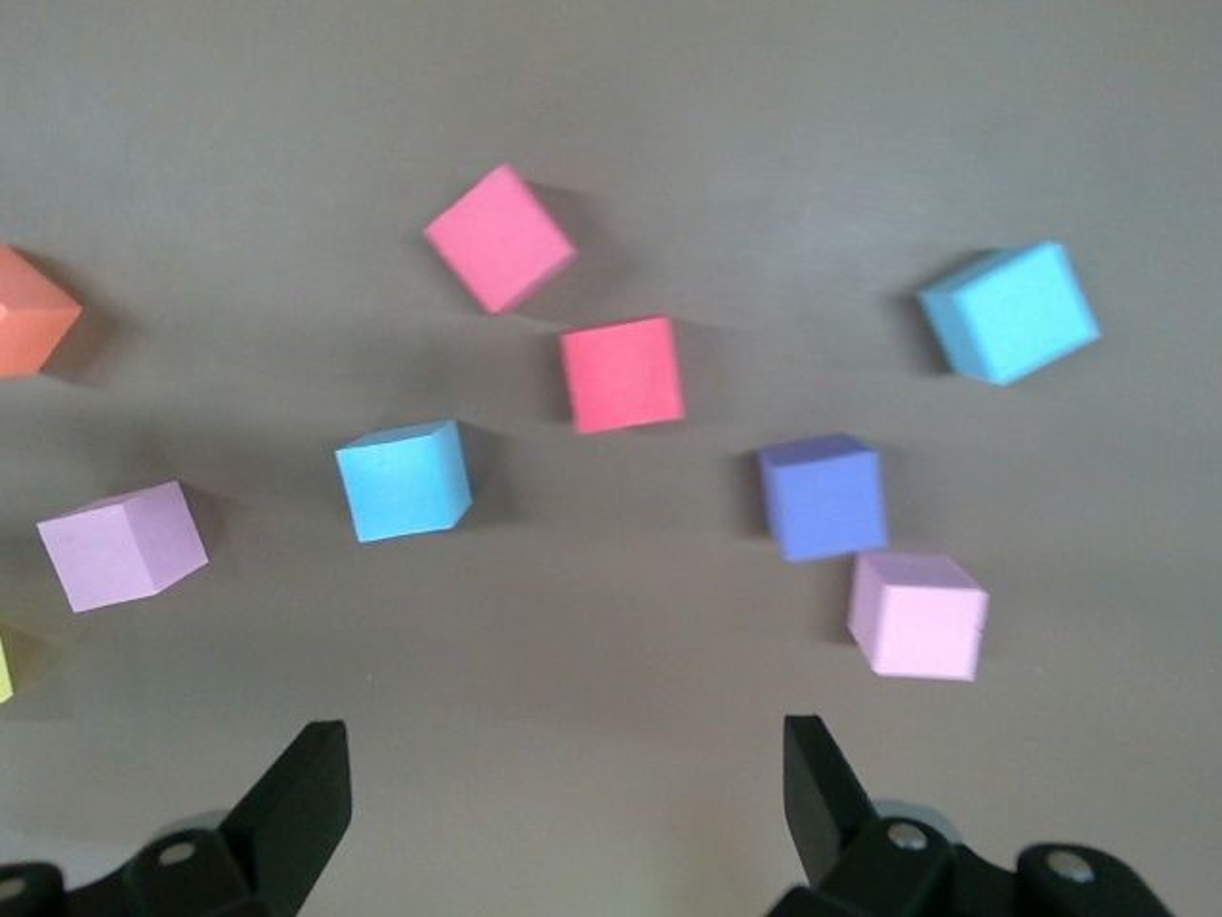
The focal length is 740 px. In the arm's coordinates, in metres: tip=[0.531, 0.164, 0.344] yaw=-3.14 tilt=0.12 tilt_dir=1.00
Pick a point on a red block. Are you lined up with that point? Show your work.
Red block: at (621, 367)
Where the gripper would land: (627, 440)
Gap right in the image ≈ -0.001 m
Gap up in the image ≈ 0.054 m
Image right, in the arm's axes = (cos(yaw), sin(yaw)) = (cos(-3.14), sin(-3.14)) = (-1.000, -0.002)
Image up, in the arm's axes = (-sin(yaw), cos(yaw)) = (0.002, -1.000)
Move = gap right × image right + gap up × image up = -0.001 × (-1.000, -0.002) + 0.054 × (0.002, -1.000) = (0.001, -0.054) m
Target = tip + move = (0.531, 0.164) + (0.001, -0.054) = (0.532, 0.110) m
Distance to move = √(0.001² + (-0.054)²) = 0.054 m
Lined up (within 0.02 m)? 0.054 ≥ 0.02, so no
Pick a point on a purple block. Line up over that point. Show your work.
Purple block: at (125, 545)
Where the gripper would land: (627, 440)
Gap right in the image ≈ -0.309 m
Gap up in the image ≈ -0.053 m
Image right, in the arm's axes = (cos(yaw), sin(yaw)) = (cos(-3.14), sin(-3.14)) = (-1.000, -0.002)
Image up, in the arm's axes = (-sin(yaw), cos(yaw)) = (0.002, -1.000)
Move = gap right × image right + gap up × image up = -0.309 × (-1.000, -0.002) + (-0.053) × (0.002, -1.000) = (0.309, 0.054) m
Target = tip + move = (0.531, 0.164) + (0.309, 0.054) = (0.840, 0.218) m
Distance to move = √(0.309² + 0.054²) = 0.314 m
Lined up already (within 0.02 m)? 0.314 ≥ 0.02, so no
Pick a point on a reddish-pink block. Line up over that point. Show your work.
Reddish-pink block: at (499, 239)
Where the gripper would land: (627, 440)
Gap right in the image ≈ -0.068 m
Gap up in the image ≈ 0.126 m
Image right, in the arm's axes = (cos(yaw), sin(yaw)) = (cos(-3.14), sin(-3.14)) = (-1.000, -0.002)
Image up, in the arm's axes = (-sin(yaw), cos(yaw)) = (0.002, -1.000)
Move = gap right × image right + gap up × image up = -0.068 × (-1.000, -0.002) + 0.126 × (0.002, -1.000) = (0.068, -0.126) m
Target = tip + move = (0.531, 0.164) + (0.068, -0.126) = (0.599, 0.038) m
Distance to move = √(0.068² + (-0.126)²) = 0.143 m
Lined up already (within 0.02 m)? 0.143 ≥ 0.02, so no
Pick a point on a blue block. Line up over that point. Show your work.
Blue block: at (1012, 314)
Where the gripper would land: (627, 440)
Gap right in the image ≈ 0.219 m
Gap up in the image ≈ 0.083 m
Image right, in the arm's axes = (cos(yaw), sin(yaw)) = (cos(-3.14), sin(-3.14)) = (-1.000, -0.002)
Image up, in the arm's axes = (-sin(yaw), cos(yaw)) = (0.002, -1.000)
Move = gap right × image right + gap up × image up = 0.219 × (-1.000, -0.002) + 0.083 × (0.002, -1.000) = (-0.219, -0.083) m
Target = tip + move = (0.531, 0.164) + (-0.219, -0.083) = (0.312, 0.081) m
Distance to move = √((-0.219)² + (-0.083)²) = 0.234 m
Lined up already (within 0.02 m)? 0.234 ≥ 0.02, so no
